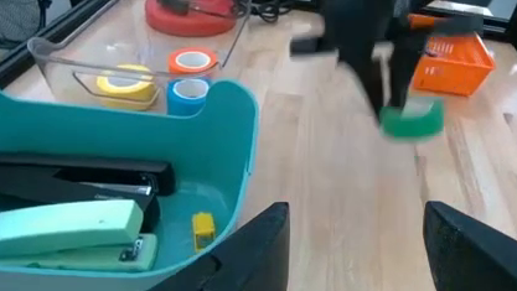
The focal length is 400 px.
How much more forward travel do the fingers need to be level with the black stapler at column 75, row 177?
The black stapler at column 75, row 177: 21.5 centimeters.
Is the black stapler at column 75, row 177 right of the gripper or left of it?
Left for the black stapler at column 75, row 177.
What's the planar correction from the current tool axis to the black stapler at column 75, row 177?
You'd move 22.0 centimeters to the left and 8.8 centimeters down.
